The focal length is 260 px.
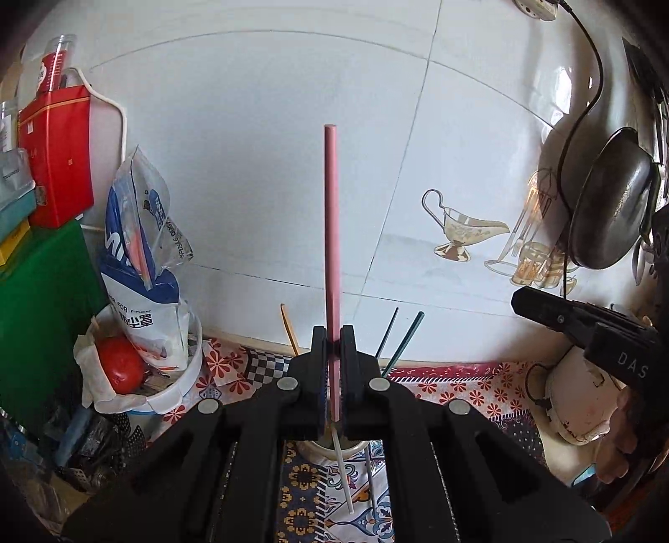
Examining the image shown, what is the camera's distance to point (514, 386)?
0.442 meters

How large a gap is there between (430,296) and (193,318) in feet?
1.120

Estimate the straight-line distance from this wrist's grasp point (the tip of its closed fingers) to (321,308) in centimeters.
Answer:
22.9

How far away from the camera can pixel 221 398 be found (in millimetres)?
328

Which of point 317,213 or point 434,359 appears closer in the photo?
point 317,213

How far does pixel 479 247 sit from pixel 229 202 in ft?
1.030

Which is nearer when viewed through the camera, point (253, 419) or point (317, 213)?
point (253, 419)

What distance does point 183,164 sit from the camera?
243mm

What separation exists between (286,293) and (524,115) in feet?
1.259

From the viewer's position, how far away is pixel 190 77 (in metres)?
0.185

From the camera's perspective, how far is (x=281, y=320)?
37.4 centimetres

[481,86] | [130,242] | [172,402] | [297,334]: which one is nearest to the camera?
[130,242]

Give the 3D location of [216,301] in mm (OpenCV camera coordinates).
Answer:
(-179, 49, 358)

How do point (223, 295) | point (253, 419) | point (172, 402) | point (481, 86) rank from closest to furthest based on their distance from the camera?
point (253, 419) → point (481, 86) → point (172, 402) → point (223, 295)

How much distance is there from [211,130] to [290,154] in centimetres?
9.4

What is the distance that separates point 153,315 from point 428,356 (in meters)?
0.424

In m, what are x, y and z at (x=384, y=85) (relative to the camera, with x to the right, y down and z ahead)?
(0.048, -0.177, 0.198)

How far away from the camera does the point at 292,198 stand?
27.0 cm

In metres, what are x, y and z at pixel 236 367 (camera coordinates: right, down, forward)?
(-0.167, 0.168, 0.392)

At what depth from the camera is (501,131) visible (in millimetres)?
211

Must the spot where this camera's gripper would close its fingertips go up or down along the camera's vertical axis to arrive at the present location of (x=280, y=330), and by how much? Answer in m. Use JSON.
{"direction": "down", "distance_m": 0.061}

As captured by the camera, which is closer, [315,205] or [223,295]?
[315,205]

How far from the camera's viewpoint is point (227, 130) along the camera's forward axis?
22.5 centimetres

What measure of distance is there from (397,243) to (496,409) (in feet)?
1.375

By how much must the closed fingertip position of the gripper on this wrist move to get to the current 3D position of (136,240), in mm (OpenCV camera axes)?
(-164, -58, 35)

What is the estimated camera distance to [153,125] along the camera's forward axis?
0.211 meters

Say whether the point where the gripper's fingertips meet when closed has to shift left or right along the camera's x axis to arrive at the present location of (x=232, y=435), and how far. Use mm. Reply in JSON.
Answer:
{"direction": "left", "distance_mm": 32}
